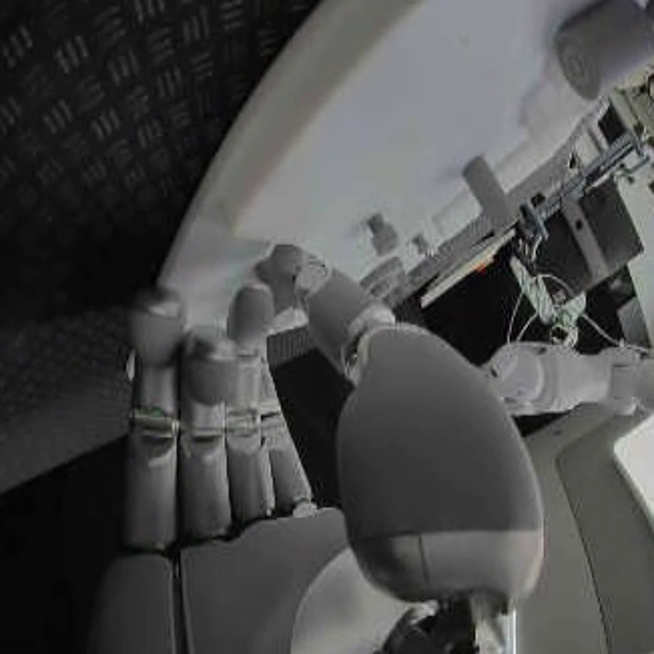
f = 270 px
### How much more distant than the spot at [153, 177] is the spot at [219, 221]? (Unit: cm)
2.2

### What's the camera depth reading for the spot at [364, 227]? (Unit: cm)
13.2

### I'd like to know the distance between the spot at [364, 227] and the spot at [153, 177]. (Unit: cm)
9.6

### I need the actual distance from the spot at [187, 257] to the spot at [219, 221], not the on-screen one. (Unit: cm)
1.7

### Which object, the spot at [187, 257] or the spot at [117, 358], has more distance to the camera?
spot at [117, 358]

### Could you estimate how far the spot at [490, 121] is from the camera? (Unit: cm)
11.1

